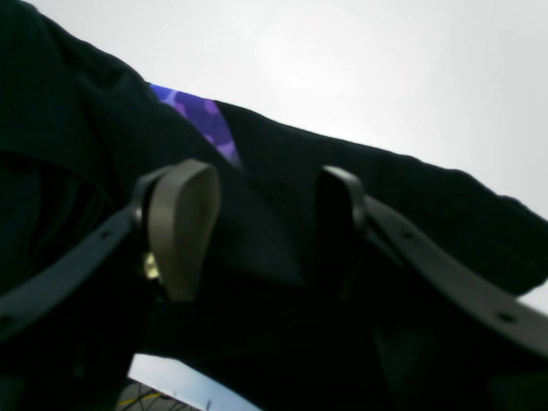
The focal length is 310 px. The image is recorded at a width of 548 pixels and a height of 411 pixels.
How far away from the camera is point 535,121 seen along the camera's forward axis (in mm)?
236

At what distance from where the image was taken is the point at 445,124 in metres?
0.241

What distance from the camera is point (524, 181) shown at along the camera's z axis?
0.769 ft

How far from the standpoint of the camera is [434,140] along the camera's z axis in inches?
9.50

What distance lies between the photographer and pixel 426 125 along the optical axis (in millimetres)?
243

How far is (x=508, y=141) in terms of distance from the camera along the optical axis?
237 mm

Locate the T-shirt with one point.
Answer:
[404, 193]

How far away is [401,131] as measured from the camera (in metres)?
0.244
